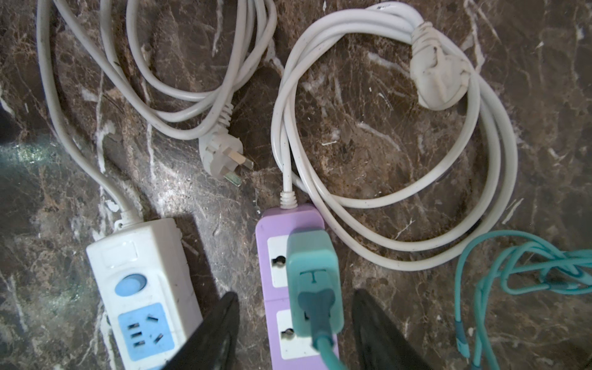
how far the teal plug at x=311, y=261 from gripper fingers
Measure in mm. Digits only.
18
